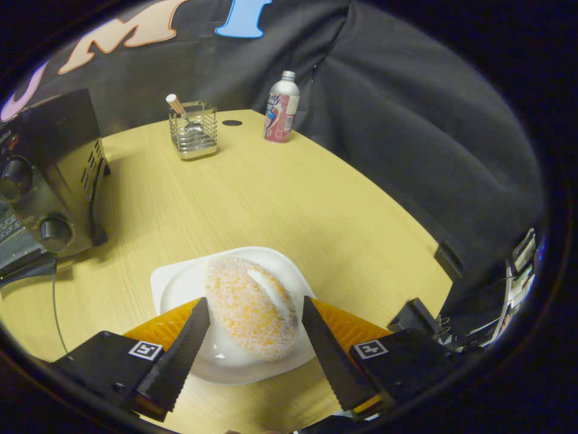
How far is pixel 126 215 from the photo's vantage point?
0.622 ft

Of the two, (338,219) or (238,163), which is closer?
(338,219)

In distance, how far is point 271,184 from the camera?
1.035 feet

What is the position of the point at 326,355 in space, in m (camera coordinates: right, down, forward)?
(0.024, 0.084, 0.079)

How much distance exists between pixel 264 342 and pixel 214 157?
347mm

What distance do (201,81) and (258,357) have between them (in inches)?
28.20

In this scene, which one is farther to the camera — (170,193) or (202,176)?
(202,176)

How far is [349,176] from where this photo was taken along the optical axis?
418mm

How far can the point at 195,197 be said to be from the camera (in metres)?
0.248

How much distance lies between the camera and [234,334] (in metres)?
0.103

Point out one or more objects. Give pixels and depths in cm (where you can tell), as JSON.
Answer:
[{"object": "dark toaster oven", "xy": [43, 181]}, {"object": "wooden-handled utensil", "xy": [179, 108], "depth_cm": 20.9}, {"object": "thin cable", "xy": [55, 307]}, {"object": "white plate", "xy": [173, 283], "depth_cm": 14.7}, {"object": "sugar-coated bun", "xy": [250, 308]}, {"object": "wire cutlery holder", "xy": [194, 132]}]

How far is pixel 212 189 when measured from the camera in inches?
10.59

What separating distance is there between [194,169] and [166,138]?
18.1 cm

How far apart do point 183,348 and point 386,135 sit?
2.661ft

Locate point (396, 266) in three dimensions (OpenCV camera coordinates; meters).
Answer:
(0.166, 0.083, 0.260)

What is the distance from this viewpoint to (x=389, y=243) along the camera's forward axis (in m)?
0.293

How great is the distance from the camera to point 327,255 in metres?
0.240
